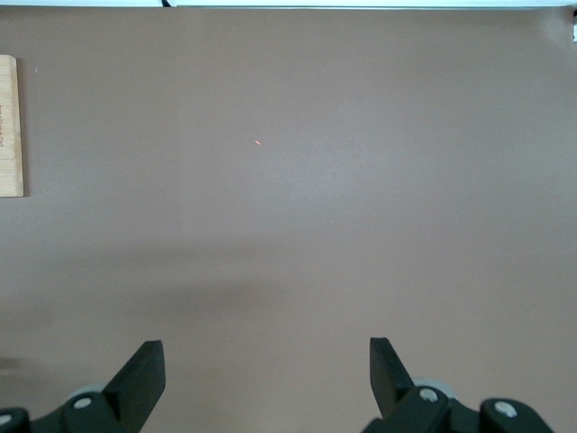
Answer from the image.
- Distance from the surface at (43, 404) to the surface at (216, 177)? Tell me briefly.
- A string stretched from the surface at (216, 177) to the surface at (43, 404) would measure 20.4 inches.
- What's the depth to the surface at (115, 215)? Tell me briefly.
- The z-distance from the camera to the surface at (115, 215) is 24.3 inches.
- depth from camera for the surface at (313, 207)
Tell me briefly.
- In this image, the depth of the surface at (313, 207) is roughly 25.0 inches.
- Along the viewing direction, how far away is the surface at (499, 67)? Tell me briefly.
- Relative to the camera, the surface at (499, 67) sits at a depth of 25.1 inches.
- depth of the surface at (216, 177)
Tell me briefly.
- From the viewpoint of this photo, the surface at (216, 177) is 24.5 inches away.
- If I'm looking through this camera, how far away is the surface at (43, 404)? Tell me briefly.
- The depth of the surface at (43, 404) is 24.6 inches.
- The surface at (177, 44) — depth? Tell me briefly.
- The camera is separated from the surface at (177, 44) by 23.9 inches.
